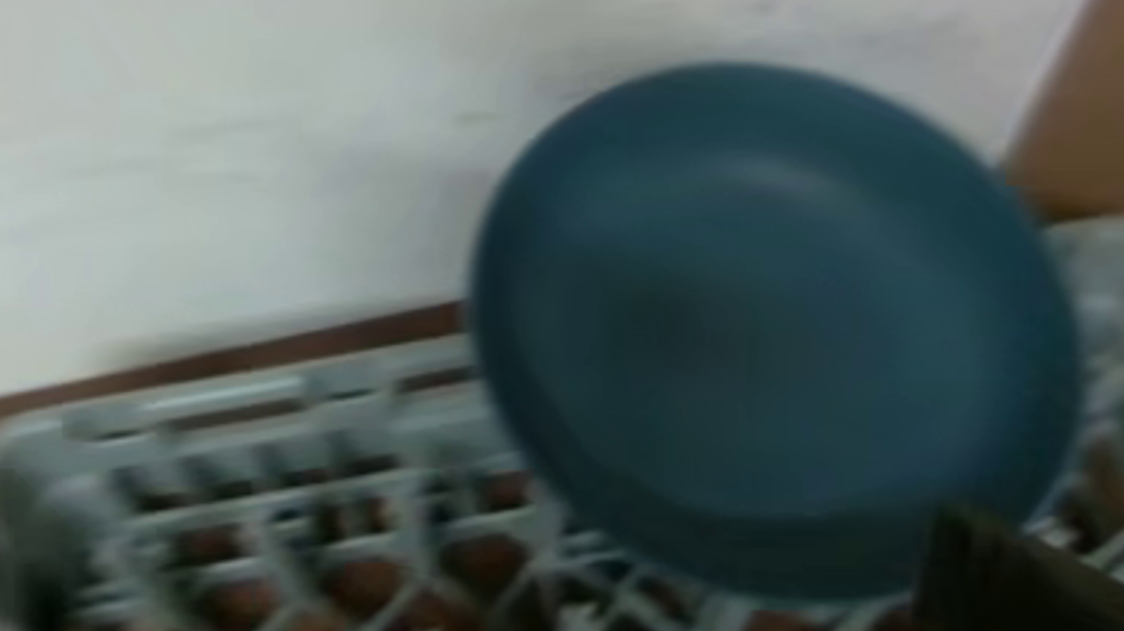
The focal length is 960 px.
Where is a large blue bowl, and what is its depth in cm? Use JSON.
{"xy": [765, 316], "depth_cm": 35.9}
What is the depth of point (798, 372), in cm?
34.8
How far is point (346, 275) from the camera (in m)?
0.472
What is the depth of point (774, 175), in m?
0.365
